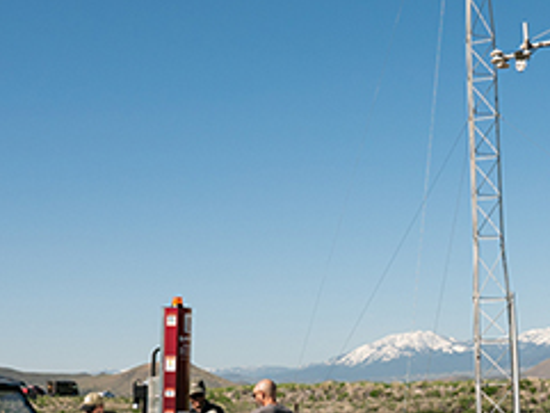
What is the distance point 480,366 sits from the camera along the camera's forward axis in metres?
12.7

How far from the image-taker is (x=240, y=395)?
61.5 m

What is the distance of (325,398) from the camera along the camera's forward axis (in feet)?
202

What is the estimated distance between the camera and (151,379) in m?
10.1

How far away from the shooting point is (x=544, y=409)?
52.1 metres

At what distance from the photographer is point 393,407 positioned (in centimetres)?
5586

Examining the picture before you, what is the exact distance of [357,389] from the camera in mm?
65950

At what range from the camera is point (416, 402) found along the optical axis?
186 feet
